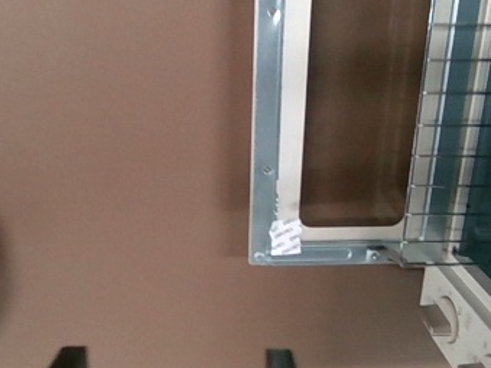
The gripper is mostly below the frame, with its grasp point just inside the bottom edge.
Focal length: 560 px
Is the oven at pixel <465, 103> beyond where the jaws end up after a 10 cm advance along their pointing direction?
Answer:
yes
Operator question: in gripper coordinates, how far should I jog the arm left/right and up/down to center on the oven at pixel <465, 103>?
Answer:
right by 0.195 m, up by 0.073 m
